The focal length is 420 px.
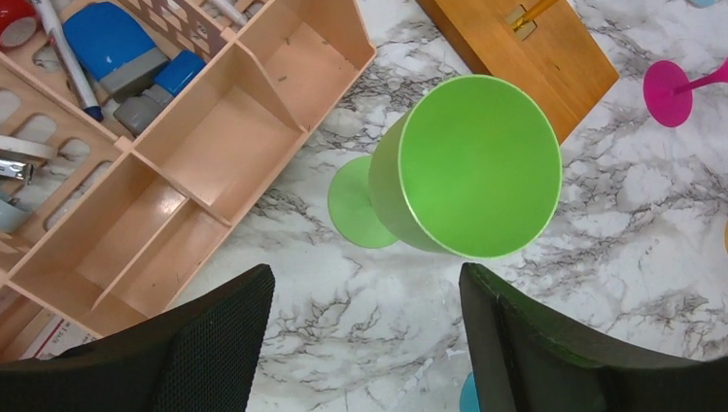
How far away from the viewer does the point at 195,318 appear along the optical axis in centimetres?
9.3

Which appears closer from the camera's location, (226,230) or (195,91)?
(195,91)

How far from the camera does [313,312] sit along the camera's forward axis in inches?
12.63

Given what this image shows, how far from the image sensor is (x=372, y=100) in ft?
1.149

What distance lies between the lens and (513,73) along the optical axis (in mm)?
368

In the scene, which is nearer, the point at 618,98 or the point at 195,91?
the point at 195,91

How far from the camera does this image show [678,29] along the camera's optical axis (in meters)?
0.465

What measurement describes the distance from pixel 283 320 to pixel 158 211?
0.378 ft

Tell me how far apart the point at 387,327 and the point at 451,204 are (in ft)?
0.424

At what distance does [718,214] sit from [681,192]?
63 millimetres

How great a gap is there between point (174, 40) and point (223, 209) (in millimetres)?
122

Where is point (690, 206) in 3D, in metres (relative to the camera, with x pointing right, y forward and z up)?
(0.365, 0.447, 0.000)

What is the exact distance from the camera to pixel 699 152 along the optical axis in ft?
1.503

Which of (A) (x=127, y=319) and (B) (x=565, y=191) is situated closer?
(A) (x=127, y=319)

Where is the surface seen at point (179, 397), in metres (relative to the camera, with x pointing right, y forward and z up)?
(-0.035, 0.080, -0.036)

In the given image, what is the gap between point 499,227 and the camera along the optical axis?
0.692 ft

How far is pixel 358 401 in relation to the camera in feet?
1.064

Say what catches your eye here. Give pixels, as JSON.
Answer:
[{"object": "upright green wine glass", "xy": [476, 167]}]
